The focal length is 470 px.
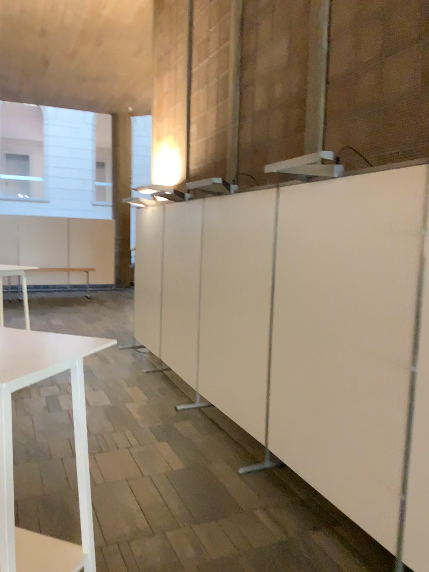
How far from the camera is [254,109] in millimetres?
3883

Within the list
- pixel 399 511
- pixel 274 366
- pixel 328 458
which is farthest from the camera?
pixel 274 366

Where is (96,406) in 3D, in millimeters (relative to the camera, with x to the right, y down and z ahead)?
(-1060, 1145, 4273)

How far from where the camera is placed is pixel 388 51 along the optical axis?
2.54 metres

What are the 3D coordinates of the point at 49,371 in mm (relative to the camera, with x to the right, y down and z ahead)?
(-527, 292, 1517)

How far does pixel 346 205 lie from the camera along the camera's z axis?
8.22ft

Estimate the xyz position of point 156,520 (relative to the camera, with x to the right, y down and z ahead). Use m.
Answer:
(-0.32, 1.34, 2.64)

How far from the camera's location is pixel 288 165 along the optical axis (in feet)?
8.01

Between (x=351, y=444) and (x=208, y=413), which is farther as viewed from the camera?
(x=208, y=413)

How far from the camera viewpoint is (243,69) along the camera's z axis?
4.05 meters

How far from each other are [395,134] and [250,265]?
1.37 meters

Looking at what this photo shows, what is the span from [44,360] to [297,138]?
2478mm

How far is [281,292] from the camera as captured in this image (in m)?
3.10

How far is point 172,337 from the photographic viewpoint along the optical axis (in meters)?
4.93

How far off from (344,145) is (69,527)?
2675 millimetres

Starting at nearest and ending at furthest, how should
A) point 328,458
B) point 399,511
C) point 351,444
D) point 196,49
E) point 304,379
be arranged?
point 399,511, point 351,444, point 328,458, point 304,379, point 196,49

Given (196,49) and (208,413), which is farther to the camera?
(196,49)

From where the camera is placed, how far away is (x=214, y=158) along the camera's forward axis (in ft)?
15.1

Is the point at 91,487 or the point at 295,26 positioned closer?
the point at 91,487

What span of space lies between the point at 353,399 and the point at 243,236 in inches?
61.1

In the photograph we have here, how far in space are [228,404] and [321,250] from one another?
1.75 metres

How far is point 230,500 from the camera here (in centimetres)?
286

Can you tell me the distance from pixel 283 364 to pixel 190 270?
5.51 ft
